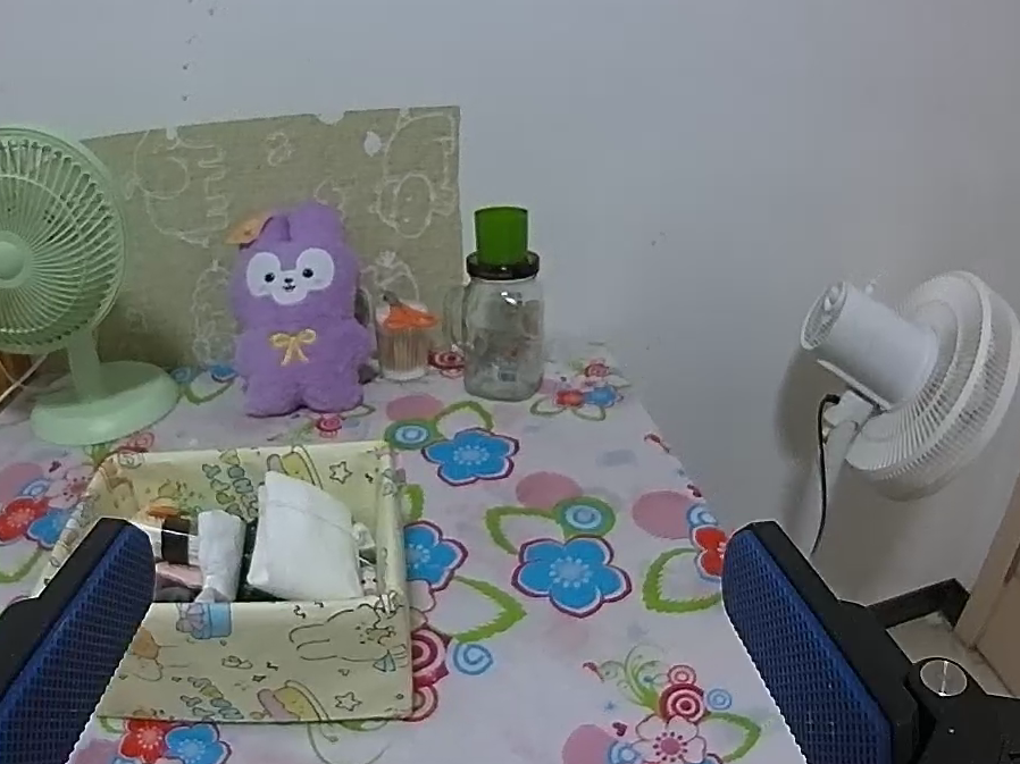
> After turning the image 90 degrees counterclockwise, is the white fan near (930, 372) above or below the green lid near (501, 229)?
a: below
b: above
b
> If a gradient fades the image to black at its top edge, which of the green lid near (501, 229) or the white fan near (930, 372) would be dimmed more?
a: the white fan
b: the green lid
b
> In the camera image, which way should you not move to go from the green lid near (501, 229) toward the white fan near (930, 372), left or right?
a: right
b: left
b
